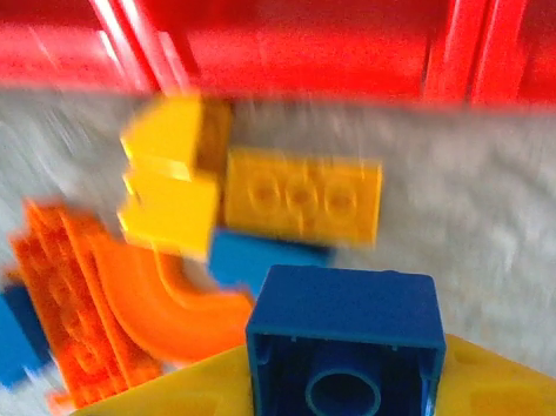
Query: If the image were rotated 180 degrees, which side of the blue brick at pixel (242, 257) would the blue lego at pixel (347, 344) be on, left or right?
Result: Left.
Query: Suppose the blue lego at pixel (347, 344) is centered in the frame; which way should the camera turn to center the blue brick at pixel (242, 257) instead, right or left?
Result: Left.
